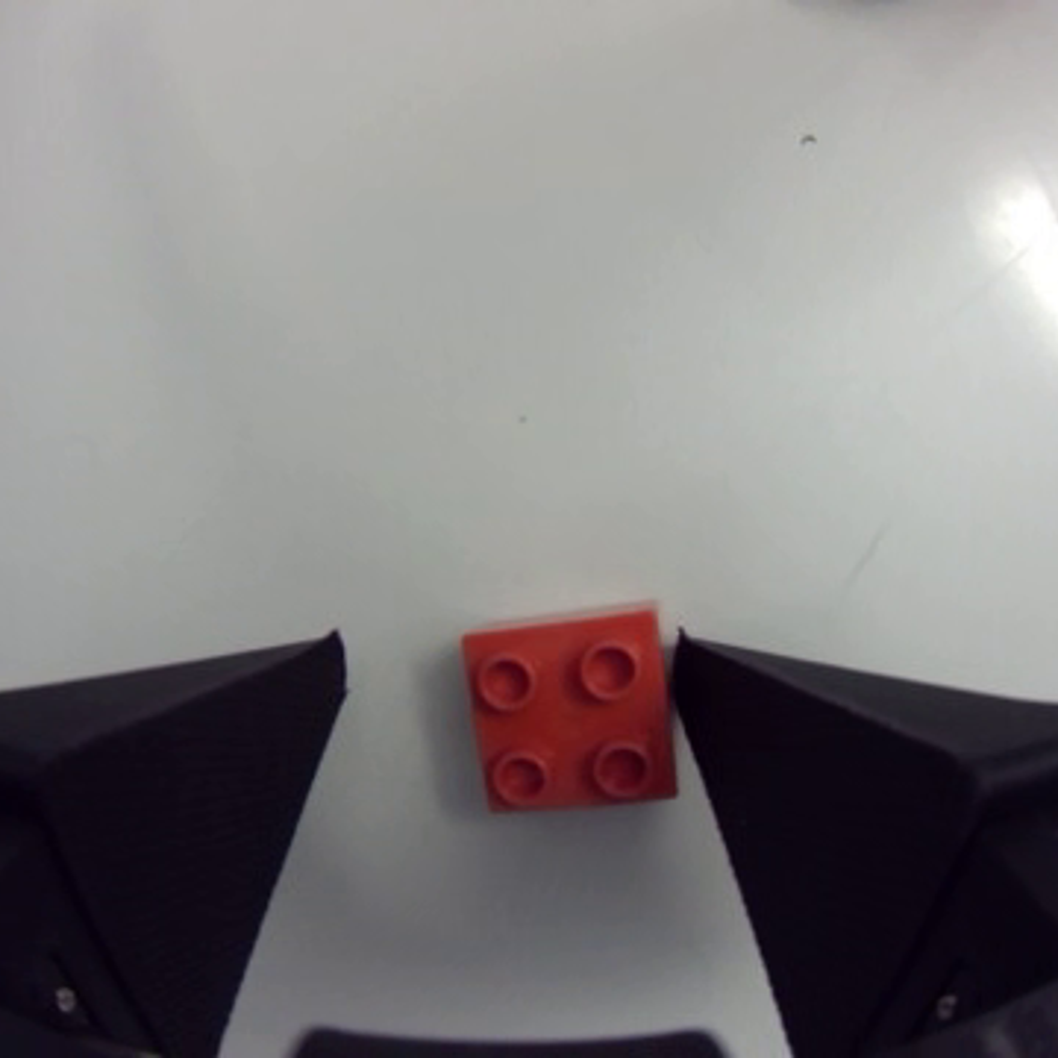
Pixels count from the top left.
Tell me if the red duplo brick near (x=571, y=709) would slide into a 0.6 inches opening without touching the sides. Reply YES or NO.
NO
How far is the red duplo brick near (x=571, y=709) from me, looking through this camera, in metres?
0.10
